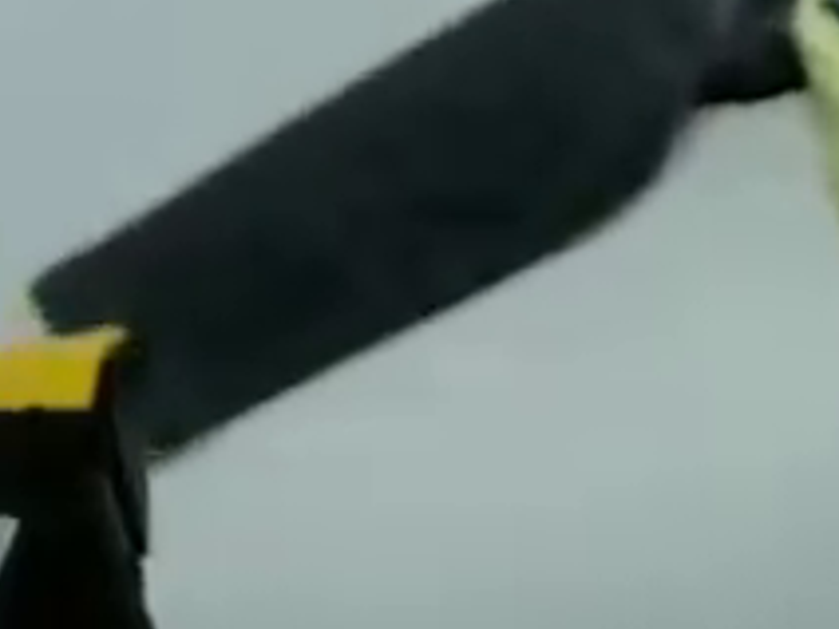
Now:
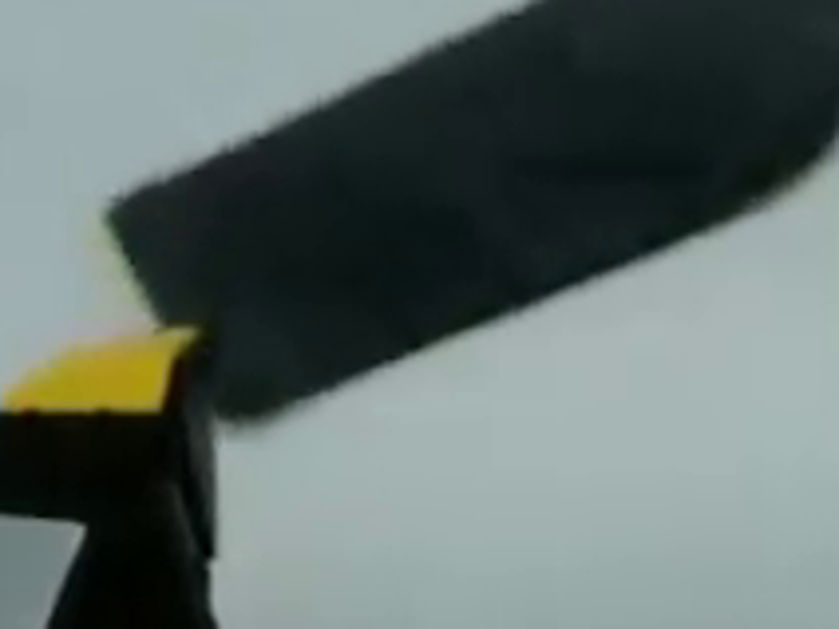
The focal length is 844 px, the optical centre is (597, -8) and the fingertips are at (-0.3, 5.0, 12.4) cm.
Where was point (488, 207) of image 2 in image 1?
[356, 256]
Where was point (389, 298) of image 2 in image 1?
[278, 346]
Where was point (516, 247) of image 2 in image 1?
[379, 291]
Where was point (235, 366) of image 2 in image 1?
[156, 409]
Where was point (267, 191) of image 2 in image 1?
[190, 256]
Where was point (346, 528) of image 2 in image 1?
[254, 548]
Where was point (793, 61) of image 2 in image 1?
[627, 92]
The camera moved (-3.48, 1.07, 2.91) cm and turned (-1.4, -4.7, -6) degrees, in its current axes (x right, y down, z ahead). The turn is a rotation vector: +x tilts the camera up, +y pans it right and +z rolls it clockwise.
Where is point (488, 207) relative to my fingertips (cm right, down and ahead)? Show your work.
Same point in image 1: (356, 256)
Lens distortion: too large to triangulate
Estimated depth ≈ 23.7 cm
Right of the camera ≈ -3.1 cm
Down from the camera ≈ 6.2 cm
From the fingertips = (right, down, depth) - fingertips = (-3.1, 6.2, 23.7) - (-0.3, 5.0, 12.4) = (-2.8, 1.2, 11.3) cm
Between the fingers? no
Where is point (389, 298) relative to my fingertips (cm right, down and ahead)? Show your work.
Same point in image 1: (278, 346)
Lens distortion: too large to triangulate
Estimated depth ≈ 21.1 cm
Right of the camera ≈ -5.6 cm
Down from the camera ≈ 8.2 cm
From the fingertips = (right, down, depth) - fingertips = (-5.6, 8.2, 21.1) - (-0.3, 5.0, 12.4) = (-5.3, 3.2, 8.7) cm
Between the fingers? no
